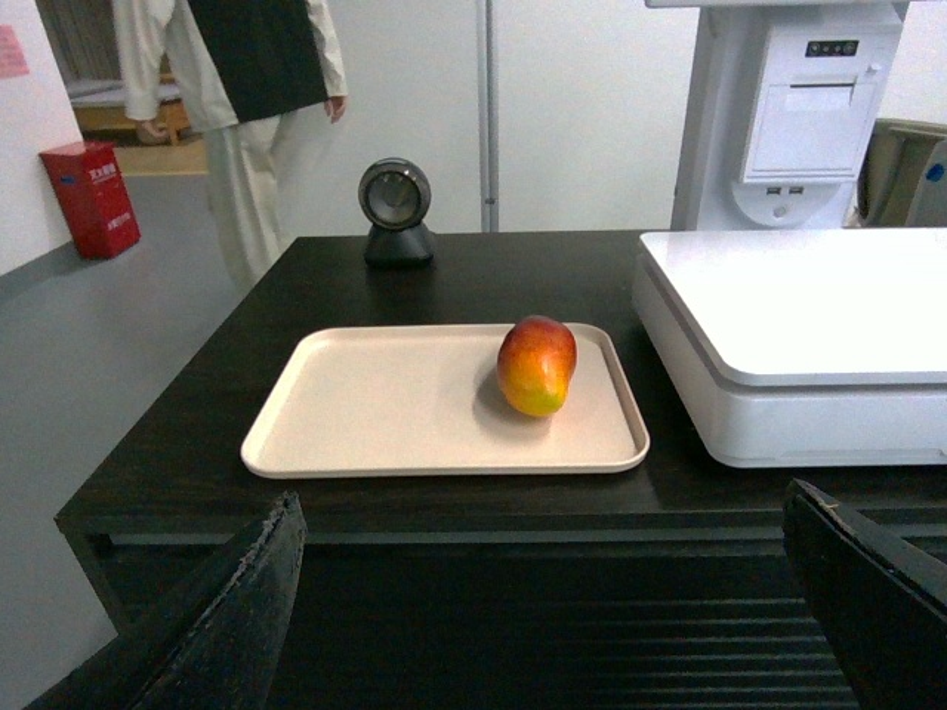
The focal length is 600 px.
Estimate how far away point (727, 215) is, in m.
0.67
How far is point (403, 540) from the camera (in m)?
0.40
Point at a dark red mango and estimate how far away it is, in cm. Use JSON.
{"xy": [536, 366], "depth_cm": 45.4}
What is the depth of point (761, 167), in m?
0.61
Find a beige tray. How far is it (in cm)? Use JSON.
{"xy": [372, 429], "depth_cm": 47.3}
